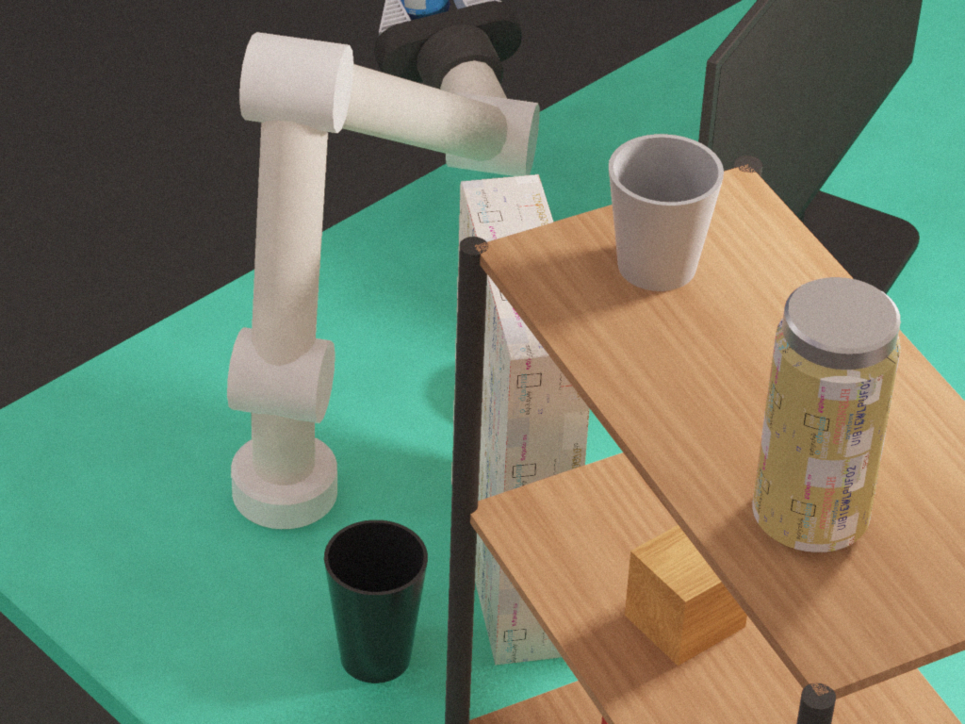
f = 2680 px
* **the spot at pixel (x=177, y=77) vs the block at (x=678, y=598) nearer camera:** block at (x=678, y=598)
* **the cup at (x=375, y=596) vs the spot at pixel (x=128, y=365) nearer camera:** cup at (x=375, y=596)
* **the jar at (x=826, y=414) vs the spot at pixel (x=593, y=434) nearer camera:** jar at (x=826, y=414)
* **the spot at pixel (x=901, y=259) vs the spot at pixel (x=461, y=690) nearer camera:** spot at pixel (x=461, y=690)
